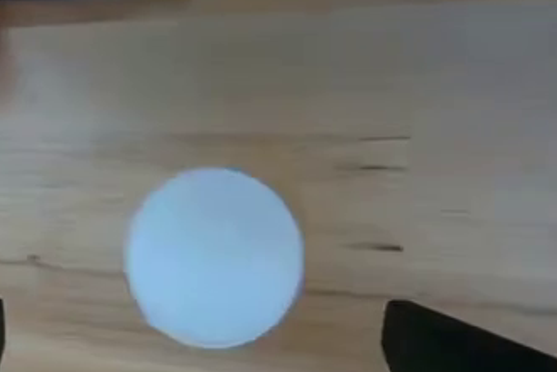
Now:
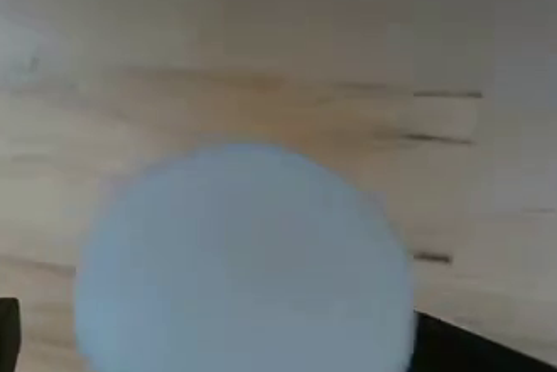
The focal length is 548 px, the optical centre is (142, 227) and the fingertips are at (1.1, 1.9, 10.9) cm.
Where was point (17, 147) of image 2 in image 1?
[97, 193]
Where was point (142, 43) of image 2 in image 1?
[176, 117]
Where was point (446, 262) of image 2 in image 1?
[399, 251]
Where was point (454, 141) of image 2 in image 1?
[394, 169]
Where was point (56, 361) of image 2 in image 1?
[128, 343]
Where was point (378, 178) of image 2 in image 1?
[345, 196]
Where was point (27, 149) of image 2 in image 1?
[104, 194]
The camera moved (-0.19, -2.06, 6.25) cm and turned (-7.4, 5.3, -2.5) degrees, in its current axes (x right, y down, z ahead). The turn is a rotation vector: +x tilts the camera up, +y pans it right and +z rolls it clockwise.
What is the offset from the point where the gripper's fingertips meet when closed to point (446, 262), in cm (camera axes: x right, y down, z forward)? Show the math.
Same point in image 1: (399, 251)
Lens distortion: small
Corrected for the turn = (399, 251) rotated by (7.4, -5.3, 2.5) degrees = (340, 190)
Disparity in x = 340 − 446 = -106 px
Pixels from centre = 340 − 142 = 198 px
Depth = (focal length × move right − pixels from centre × move ahead) / disparity = (548 × (-0.19) − 198 × 6.25) / (-106) = (-104.12 − 1237.5) / (-106) = -1341.62 / (-106) = 12.7 cm
Right of the camera = (x − centre x) × depth / focal length = (446 − 142) × 12.7 / 548 = 7.0 cm
Down from the camera = (y − centre y) × depth / focal length = (262 − 227) × 12.7 / 548 = 0.8 cm
From the fingertips = (right, down, depth) − fingertips = (7.0, 0.8, 12.7) − (1.1, 1.9, 10.9) = (5.9, -1.1, 1.8) cm
Between the fingers? no
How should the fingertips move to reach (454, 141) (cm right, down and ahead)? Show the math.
Same point in image 1: (394, 169)
Lens distortion: small
Corrected for the turn = (394, 169) rotated by (7.4, -5.3, 2.5) degrees = (343, 109)
Disparity in x = 343 − 454 = -111 px
Pixels from centre = 343 − 142 = 201 px
Depth = (focal length × move right − pixels from centre × move ahead) / disparity = (548 × (-0.19) − 201 × 6.25) / (-111) = (-104.12 − 1256.25) / (-111) = -1360.37 / (-111) = 12.3 cm
Right of the camera = (x − centre x) × depth / focal length = (454 − 142) × 12.3 / 548 = 7.0 cm
Down from the camera = (y − centre y) × depth / focal length = (141 − 227) × 12.3 / 548 = -1.9 cm
From the fingertips = (right, down, depth) − fingertips = (7.0, -1.9, 12.3) − (1.1, 1.9, 10.9) = (5.9, -3.8, 1.4) cm
Between the fingers? no
